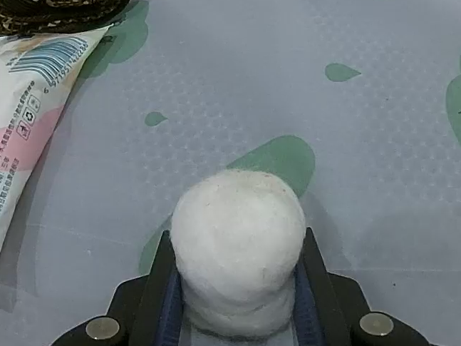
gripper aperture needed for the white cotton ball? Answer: 29 mm
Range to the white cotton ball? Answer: 97 mm
